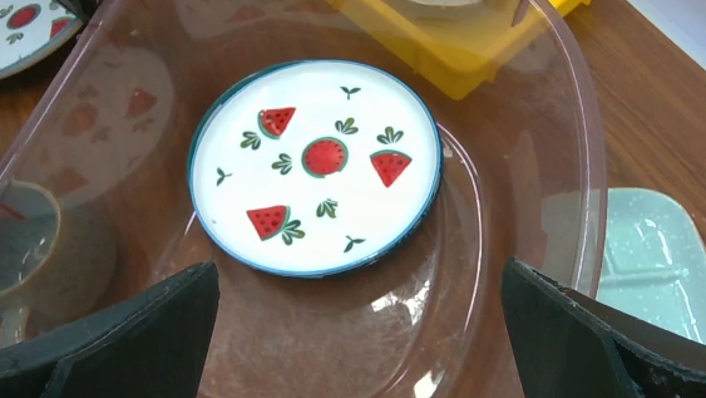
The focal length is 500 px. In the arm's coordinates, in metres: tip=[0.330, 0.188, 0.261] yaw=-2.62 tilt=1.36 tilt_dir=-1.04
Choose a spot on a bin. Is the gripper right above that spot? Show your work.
Bin: at (584, 155)
Where the gripper would land: (377, 389)
Error right in the image ≈ 0.117 m
Error up in the image ≈ 0.097 m
Image right, in the arm's axes = (cos(yaw), sin(yaw)) = (cos(-2.62), sin(-2.62)) = (-0.867, -0.498)
Image up, in the arm's axes = (-sin(yaw), cos(yaw)) = (0.498, -0.867)
Move = error right × image right + error up × image up = 0.117 × (-0.867, -0.498) + 0.097 × (0.498, -0.867) = (-0.053, -0.142) m
New position = tip + move = (0.330, 0.188) + (-0.053, -0.142) = (0.277, 0.046) m
Distance to move = √((-0.053)² + (-0.142)²) = 0.152 m
Lined up (within 0.02 m)? 0.152 ≥ 0.02, so no
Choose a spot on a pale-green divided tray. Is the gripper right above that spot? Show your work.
Pale-green divided tray: at (653, 255)
Where the gripper would land: (377, 389)
Error right in the image ≈ 0.218 m
Error up in the image ≈ 0.095 m
Image right, in the arm's axes = (cos(yaw), sin(yaw)) = (cos(-2.62), sin(-2.62)) = (-0.867, -0.498)
Image up, in the arm's axes = (-sin(yaw), cos(yaw)) = (0.498, -0.867)
Move = error right × image right + error up × image up = 0.218 × (-0.867, -0.498) + 0.095 × (0.498, -0.867) = (-0.142, -0.191) m
New position = tip + move = (0.330, 0.188) + (-0.142, -0.191) = (0.188, -0.003) m
Distance to move = √((-0.142)² + (-0.191)²) = 0.238 m
Lined up (within 0.02 m)? 0.238 ≥ 0.02, so no
